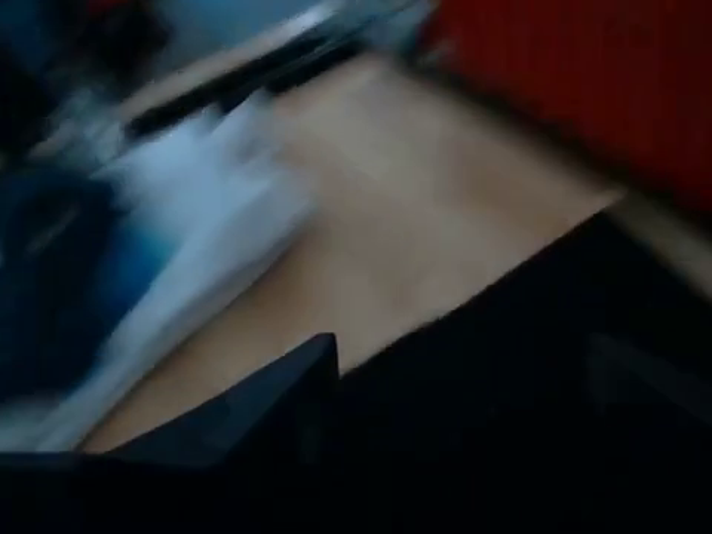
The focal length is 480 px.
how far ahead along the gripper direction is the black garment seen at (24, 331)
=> 5.2 inches.
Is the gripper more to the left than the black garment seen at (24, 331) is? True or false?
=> False.
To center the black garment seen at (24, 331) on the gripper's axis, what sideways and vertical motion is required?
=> Left: 8.8 inches, then down: 2.6 inches.
